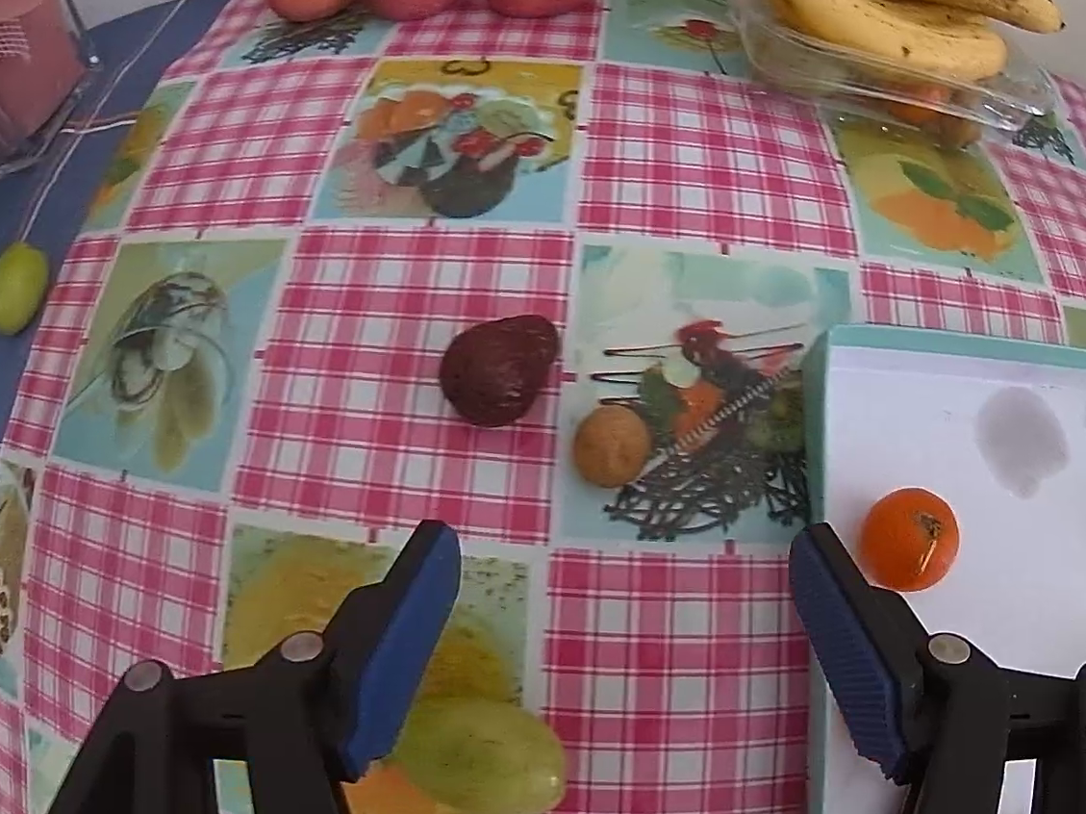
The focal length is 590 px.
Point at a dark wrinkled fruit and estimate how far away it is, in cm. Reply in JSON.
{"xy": [493, 368], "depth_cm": 18.5}
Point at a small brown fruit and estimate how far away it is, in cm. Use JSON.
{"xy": [611, 447], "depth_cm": 18.4}
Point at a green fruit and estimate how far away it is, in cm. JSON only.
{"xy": [477, 755], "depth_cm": 13.2}
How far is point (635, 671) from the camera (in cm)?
17.6
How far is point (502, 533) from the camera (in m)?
0.192
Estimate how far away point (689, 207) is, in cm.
24.5
